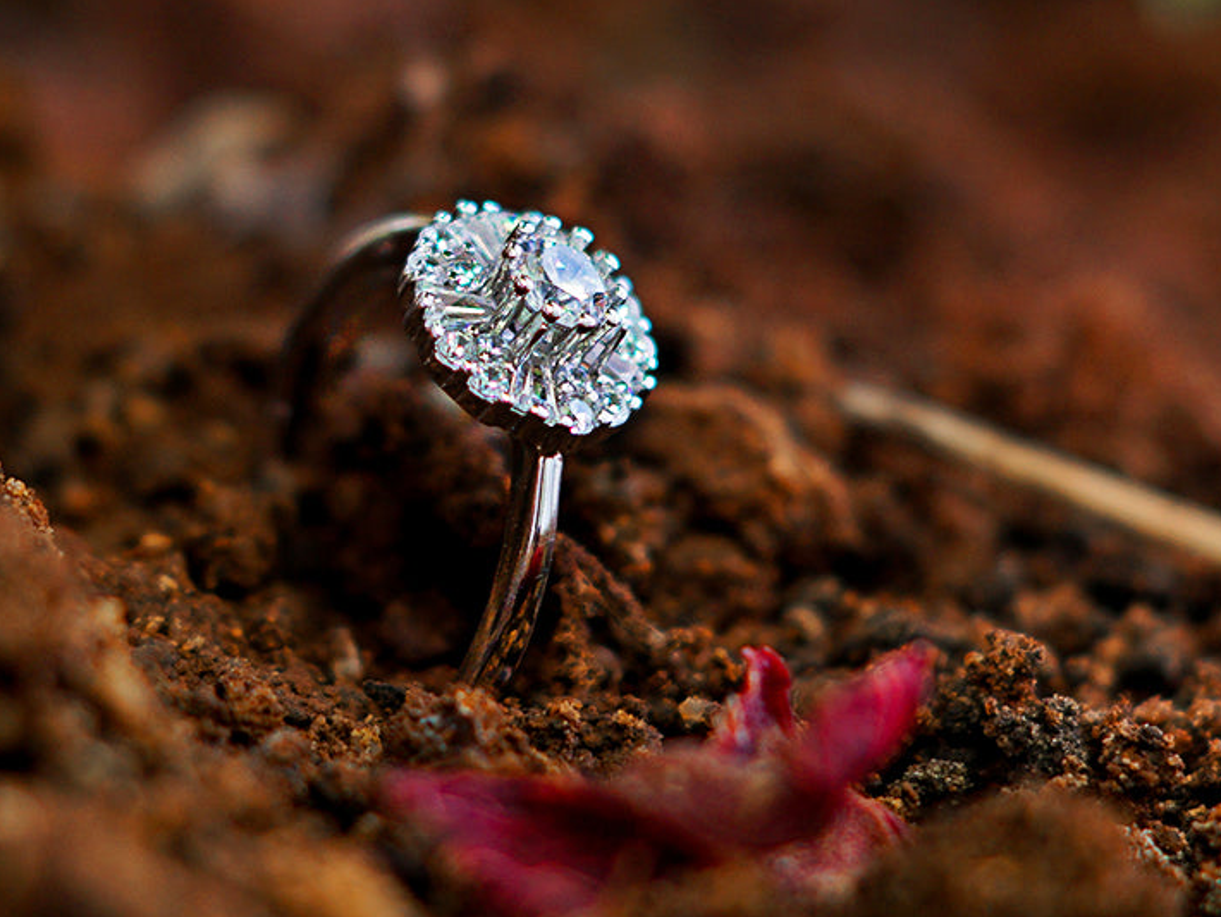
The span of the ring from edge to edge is 0.019m.
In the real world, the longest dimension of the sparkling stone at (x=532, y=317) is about 0.011m.
